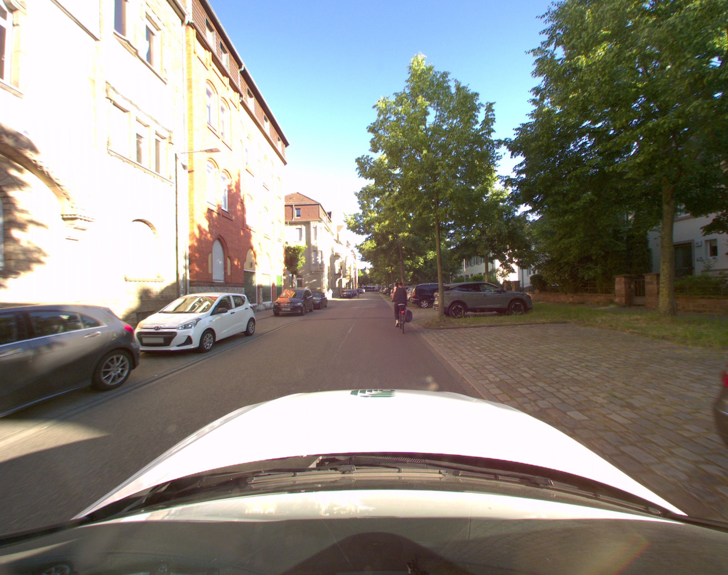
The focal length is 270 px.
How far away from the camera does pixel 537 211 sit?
355 inches

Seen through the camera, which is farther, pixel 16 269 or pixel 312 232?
pixel 312 232

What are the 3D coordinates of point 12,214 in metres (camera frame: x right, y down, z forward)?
(-8.02, -1.57, 6.12)

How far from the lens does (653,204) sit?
8720 mm

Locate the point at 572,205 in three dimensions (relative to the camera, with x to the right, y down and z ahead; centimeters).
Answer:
(622, -243, 833)

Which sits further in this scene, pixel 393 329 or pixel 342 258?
pixel 342 258

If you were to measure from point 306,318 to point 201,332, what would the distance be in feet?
25.6

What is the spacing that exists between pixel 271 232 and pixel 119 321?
59.0 feet

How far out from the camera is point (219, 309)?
7.61 m

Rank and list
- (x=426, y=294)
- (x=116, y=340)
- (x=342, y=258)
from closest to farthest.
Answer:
(x=116, y=340) < (x=426, y=294) < (x=342, y=258)

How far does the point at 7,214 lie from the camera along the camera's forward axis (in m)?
6.09

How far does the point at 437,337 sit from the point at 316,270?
34.9m

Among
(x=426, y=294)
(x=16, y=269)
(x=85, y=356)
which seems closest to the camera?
(x=85, y=356)

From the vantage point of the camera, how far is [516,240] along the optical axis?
1956cm

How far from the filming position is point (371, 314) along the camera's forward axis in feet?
51.8

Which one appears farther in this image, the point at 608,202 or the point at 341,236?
the point at 341,236

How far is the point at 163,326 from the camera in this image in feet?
21.2

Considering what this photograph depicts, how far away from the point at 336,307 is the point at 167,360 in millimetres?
17721

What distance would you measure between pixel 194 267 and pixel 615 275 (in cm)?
1996

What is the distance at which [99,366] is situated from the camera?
4.23 meters

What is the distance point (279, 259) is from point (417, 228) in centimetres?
1521

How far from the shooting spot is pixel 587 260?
16723 millimetres

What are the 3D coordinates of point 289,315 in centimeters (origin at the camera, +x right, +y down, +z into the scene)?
(-472, 176, 1612)
